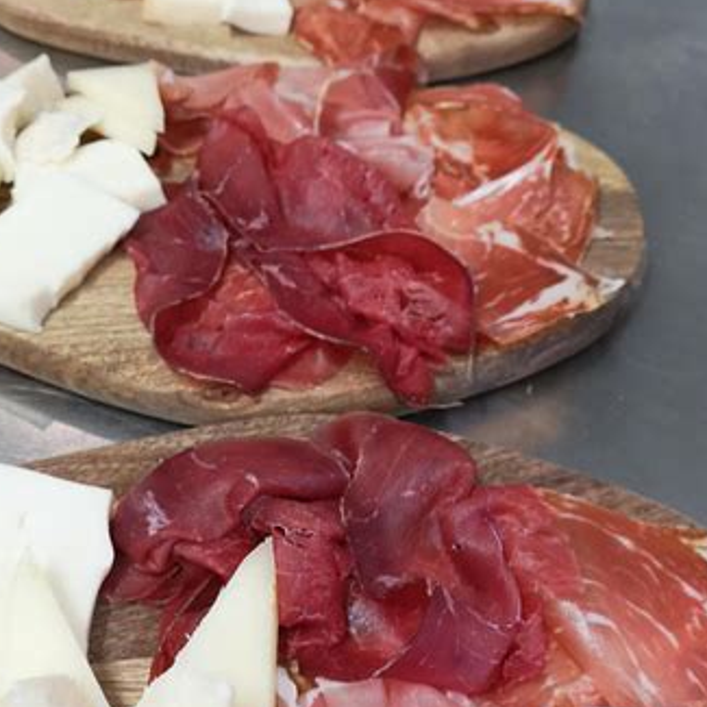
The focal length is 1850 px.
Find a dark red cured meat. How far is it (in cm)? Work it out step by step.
Location: (379, 301)
Endpoints: (251, 255), (473, 336)
Size in pixels = √((473 − 251)² + (336 − 255)²) = 236 px
Actual size ≈ 9.3 cm
Distance = focal length × actual size / size in pixels = 1850 × 9.3 / 236 = 72.9 cm
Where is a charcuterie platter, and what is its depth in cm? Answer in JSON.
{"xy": [149, 383], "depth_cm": 72.1}
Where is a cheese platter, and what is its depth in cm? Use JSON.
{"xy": [172, 240], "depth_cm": 75.7}
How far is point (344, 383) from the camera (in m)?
0.724
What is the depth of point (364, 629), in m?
0.636
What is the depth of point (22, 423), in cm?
73.5
